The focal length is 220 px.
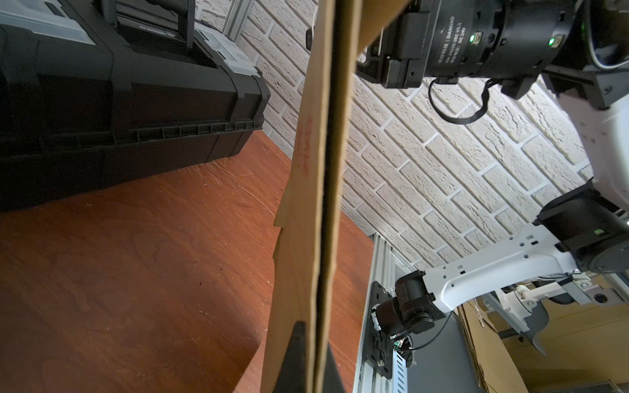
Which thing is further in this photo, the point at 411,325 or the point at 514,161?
the point at 514,161

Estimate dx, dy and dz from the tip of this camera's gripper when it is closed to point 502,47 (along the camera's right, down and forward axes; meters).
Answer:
(0.160, -0.172, 0.088)

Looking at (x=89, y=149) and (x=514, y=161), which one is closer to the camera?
(x=89, y=149)

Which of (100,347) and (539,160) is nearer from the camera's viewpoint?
(100,347)

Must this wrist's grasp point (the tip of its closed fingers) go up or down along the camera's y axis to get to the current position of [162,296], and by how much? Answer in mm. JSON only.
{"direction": "down", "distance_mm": 61}

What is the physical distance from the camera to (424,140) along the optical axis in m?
0.60

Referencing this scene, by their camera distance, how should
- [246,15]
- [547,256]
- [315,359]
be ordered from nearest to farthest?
[315,359] → [547,256] → [246,15]

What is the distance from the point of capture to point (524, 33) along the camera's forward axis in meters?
0.18

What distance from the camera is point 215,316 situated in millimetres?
305

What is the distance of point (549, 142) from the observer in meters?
0.51

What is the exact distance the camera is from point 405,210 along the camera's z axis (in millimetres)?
691

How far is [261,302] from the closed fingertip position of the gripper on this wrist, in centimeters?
29.1

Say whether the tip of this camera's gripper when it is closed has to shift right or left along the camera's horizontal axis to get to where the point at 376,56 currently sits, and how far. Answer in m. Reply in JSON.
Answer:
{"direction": "right", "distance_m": 0.061}

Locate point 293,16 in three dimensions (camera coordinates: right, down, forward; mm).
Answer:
(-45, -468, 593)

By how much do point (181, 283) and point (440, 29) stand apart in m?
0.39

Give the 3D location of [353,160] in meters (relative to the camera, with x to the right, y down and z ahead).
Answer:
(0.136, -0.123, 0.683)

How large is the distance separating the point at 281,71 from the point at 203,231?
508 mm

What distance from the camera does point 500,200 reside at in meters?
0.59

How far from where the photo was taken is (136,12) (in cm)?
28.1

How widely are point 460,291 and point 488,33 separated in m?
0.36

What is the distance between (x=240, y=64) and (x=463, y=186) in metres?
0.62

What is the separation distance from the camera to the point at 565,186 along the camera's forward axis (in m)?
0.54

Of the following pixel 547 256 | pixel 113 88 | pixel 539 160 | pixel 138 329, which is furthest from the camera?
pixel 539 160

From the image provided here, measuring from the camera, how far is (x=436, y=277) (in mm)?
414

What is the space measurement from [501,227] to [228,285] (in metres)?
0.72

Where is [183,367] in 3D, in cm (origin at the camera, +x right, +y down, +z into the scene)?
(-14.5, 17.7, 25.3)

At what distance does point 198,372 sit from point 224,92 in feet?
1.18
